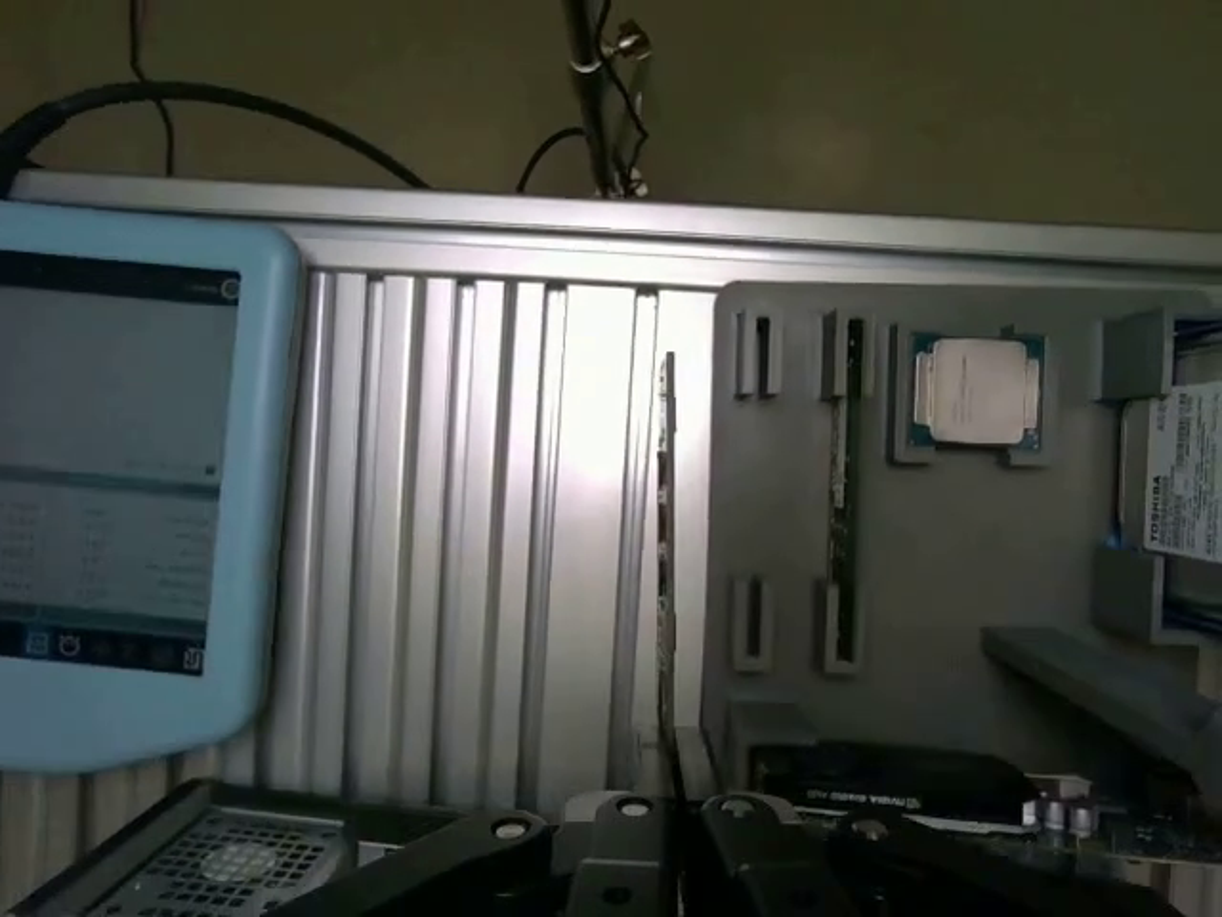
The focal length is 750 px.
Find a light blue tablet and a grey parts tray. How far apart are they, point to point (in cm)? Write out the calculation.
Light blue tablet: at (149, 325), depth: about 30.2 cm
Grey parts tray: at (969, 543), depth: about 31.7 cm
Difference in the image plane: about 35.0 cm
Depth difference = 31.7 - 30.2 = 1.5 cm
Distance = sqrt(difference in the image plane^2 + depth difference^2) = sqrt(35.0^2 + 1.5^2) = 35.0 cm
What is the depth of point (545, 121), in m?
1.18
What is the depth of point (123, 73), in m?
1.20
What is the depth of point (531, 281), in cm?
33.0
